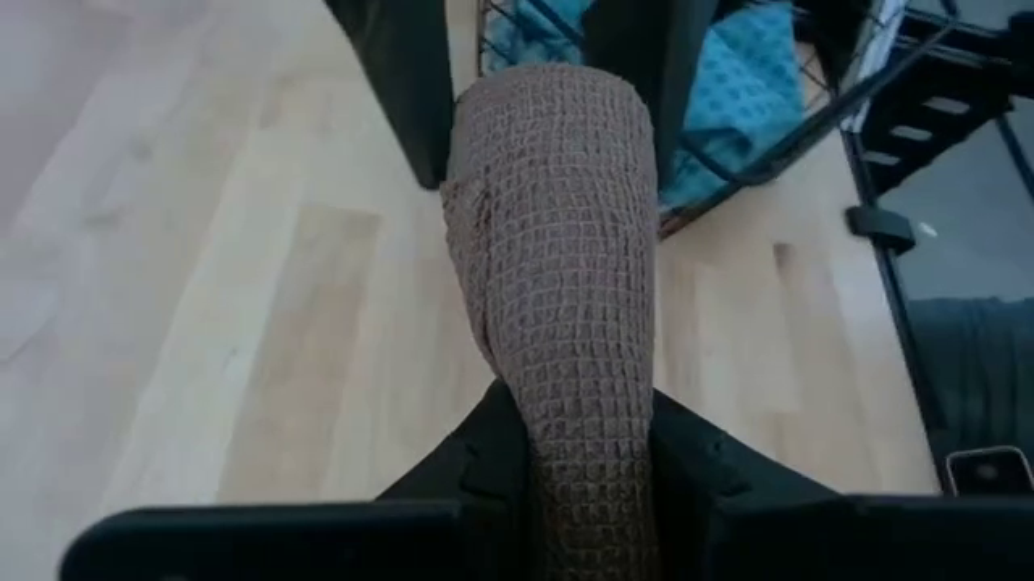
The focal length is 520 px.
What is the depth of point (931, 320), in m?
0.388
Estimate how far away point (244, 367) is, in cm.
27.6
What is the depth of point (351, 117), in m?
0.363
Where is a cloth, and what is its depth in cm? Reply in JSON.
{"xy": [551, 184], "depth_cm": 9.4}
